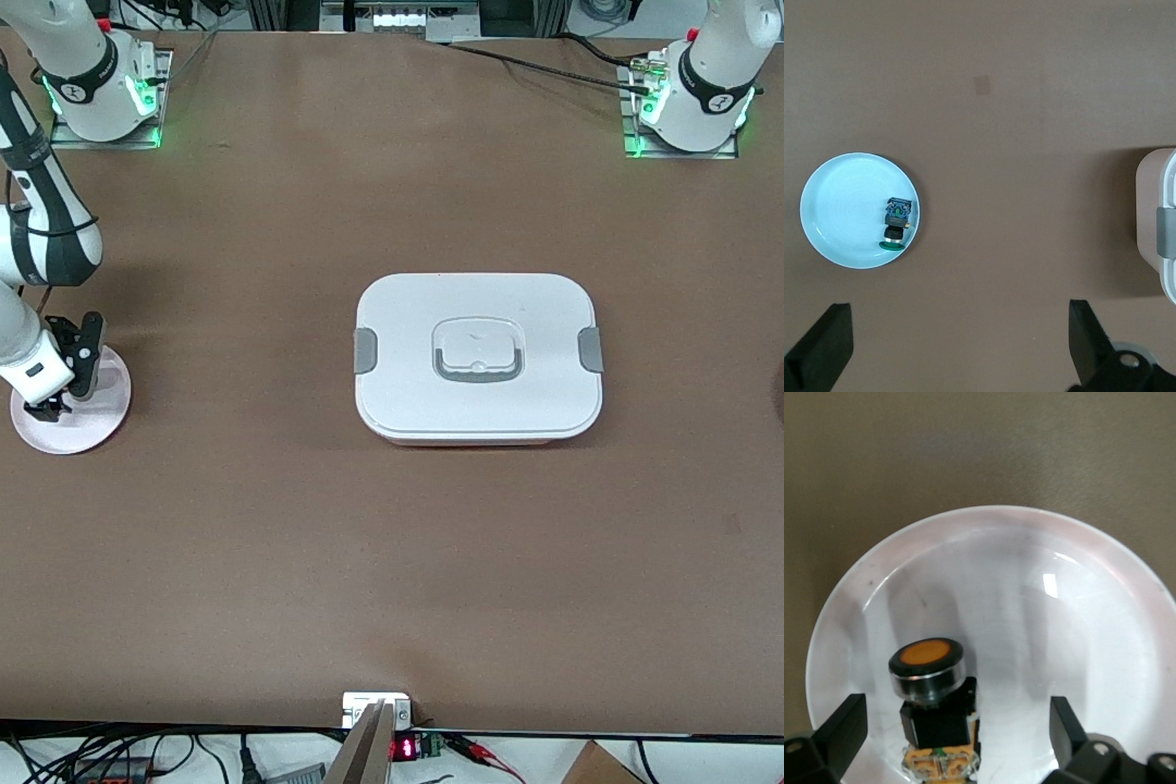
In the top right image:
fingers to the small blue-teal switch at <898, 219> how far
approx. 41.7 centimetres
